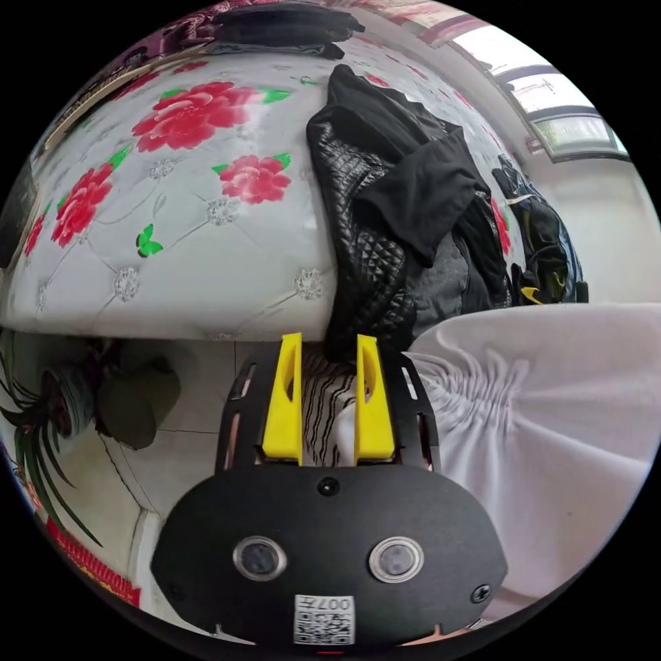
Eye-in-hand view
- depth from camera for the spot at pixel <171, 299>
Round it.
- The spot at pixel <171, 299> appears at a camera distance of 16 cm.
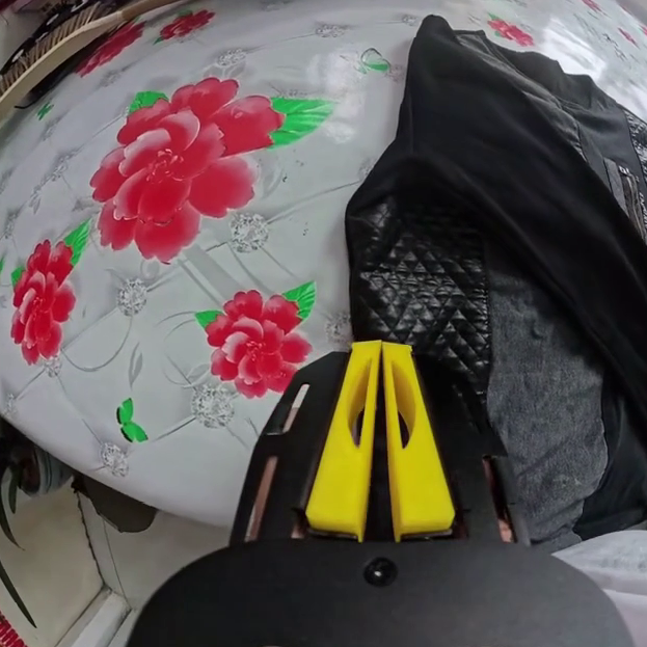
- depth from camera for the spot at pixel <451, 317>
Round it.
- The spot at pixel <451, 317> appears at a camera distance of 22 cm.
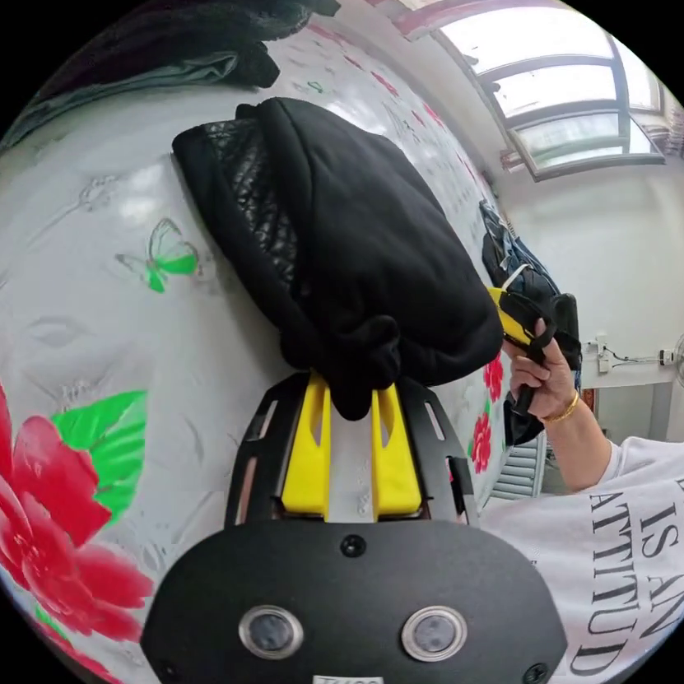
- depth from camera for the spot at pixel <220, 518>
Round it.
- The spot at pixel <220, 518> appears at a camera distance of 12 cm.
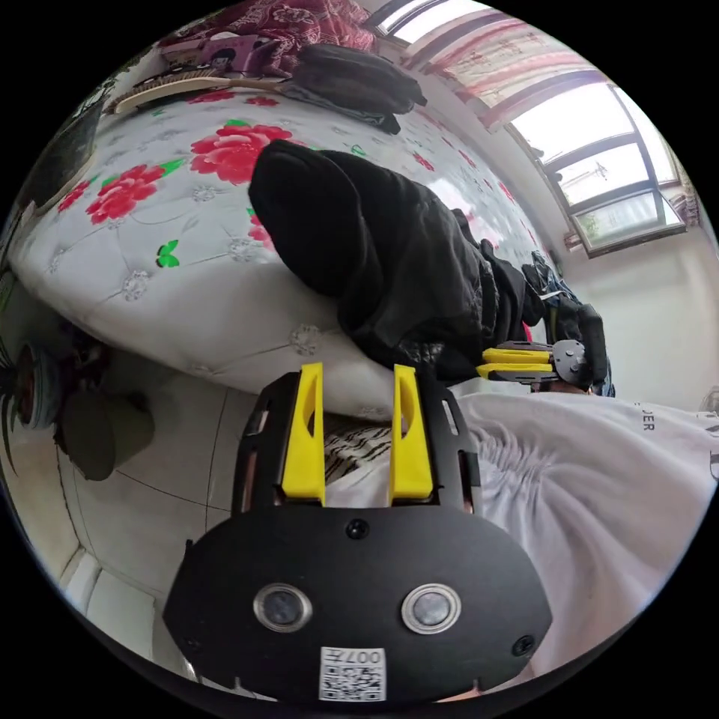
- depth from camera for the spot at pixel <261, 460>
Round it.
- The spot at pixel <261, 460> appears at a camera distance of 7 cm.
